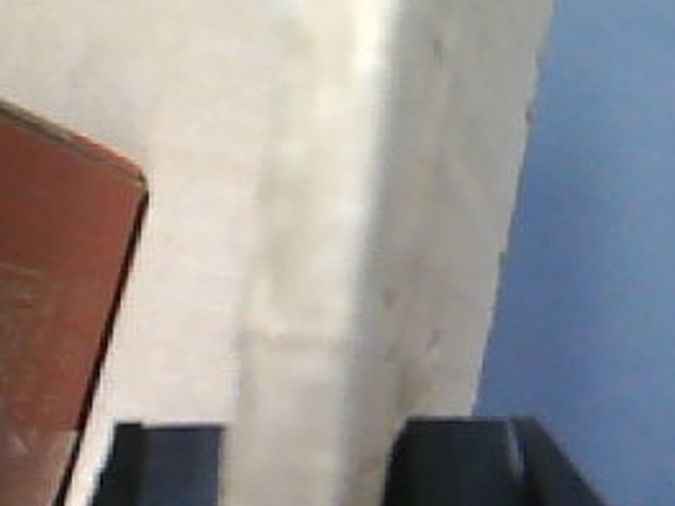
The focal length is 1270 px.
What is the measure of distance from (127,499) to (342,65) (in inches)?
1.57

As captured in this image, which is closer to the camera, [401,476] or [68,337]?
[401,476]

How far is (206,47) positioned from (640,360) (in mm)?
339

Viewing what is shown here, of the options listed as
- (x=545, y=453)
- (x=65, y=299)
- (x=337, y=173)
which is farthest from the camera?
(x=65, y=299)

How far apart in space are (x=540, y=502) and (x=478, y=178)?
3.9 centimetres

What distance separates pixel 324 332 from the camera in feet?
0.263

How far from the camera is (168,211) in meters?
0.271

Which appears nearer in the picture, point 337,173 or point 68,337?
point 337,173

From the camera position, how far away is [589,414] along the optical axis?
54.6cm

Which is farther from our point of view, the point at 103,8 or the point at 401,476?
the point at 103,8

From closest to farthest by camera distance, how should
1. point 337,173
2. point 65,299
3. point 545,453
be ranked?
point 337,173
point 545,453
point 65,299

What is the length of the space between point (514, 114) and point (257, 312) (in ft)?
0.236

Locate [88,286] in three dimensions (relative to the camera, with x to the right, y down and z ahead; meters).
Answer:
(-0.048, 0.006, 0.246)

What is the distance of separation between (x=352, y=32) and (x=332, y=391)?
23 mm

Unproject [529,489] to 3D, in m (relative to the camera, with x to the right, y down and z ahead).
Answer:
(0.015, 0.018, 0.098)

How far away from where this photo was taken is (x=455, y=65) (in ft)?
0.326

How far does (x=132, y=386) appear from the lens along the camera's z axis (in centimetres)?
26.2

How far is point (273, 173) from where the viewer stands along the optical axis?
3.21 inches

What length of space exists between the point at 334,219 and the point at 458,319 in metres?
0.052

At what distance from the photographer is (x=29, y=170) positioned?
0.212 metres

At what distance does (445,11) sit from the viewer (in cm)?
9.1

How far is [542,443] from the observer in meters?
0.103

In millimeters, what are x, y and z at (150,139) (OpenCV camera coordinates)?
(-40, -24, 271)
